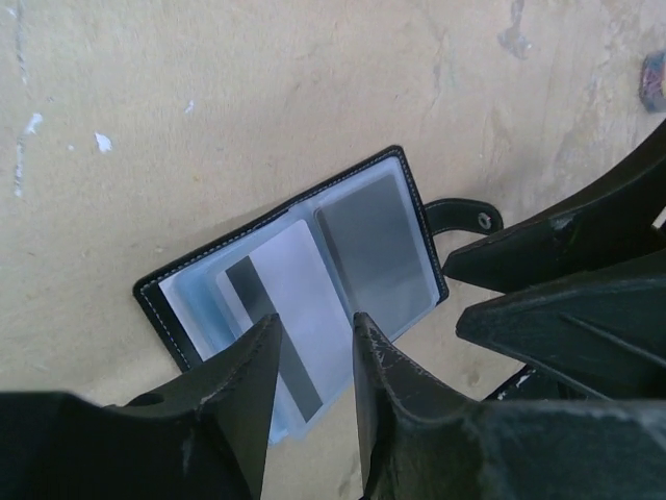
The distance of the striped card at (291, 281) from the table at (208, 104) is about 0.086 metres.
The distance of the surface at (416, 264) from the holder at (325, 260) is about 0.064 metres.
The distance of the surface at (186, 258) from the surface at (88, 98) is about 0.071 metres.
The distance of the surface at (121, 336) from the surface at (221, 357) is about 0.091 metres.
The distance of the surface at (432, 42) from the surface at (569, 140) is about 0.169 metres.
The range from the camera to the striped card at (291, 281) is 0.189 metres.
